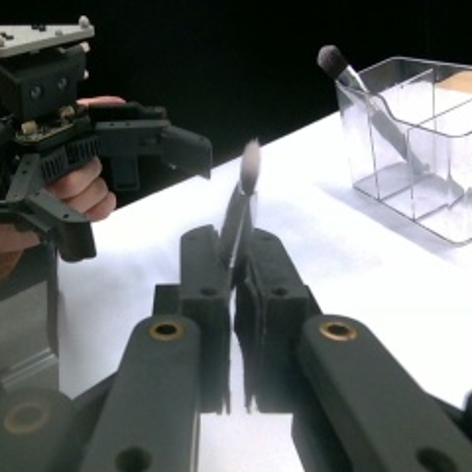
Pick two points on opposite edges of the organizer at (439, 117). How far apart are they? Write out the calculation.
Actual size ≈ 11.9 cm
Edge pixels: (420, 222), (440, 62)
Size in the image = √((440 - 420)² + (222 - 62)²) = 161 px
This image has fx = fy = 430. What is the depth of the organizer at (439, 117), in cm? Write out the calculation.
Distance = focal length × actual size / size in the image = 430 × 11.9 / 161 = 31.8 cm
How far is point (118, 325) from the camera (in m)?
0.354
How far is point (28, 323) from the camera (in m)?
1.660
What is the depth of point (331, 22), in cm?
89.9
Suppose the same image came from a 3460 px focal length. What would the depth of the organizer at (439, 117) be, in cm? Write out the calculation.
Distance = focal length × actual size / size in the image = 3460 × 11.9 / 161 = 255.7 cm
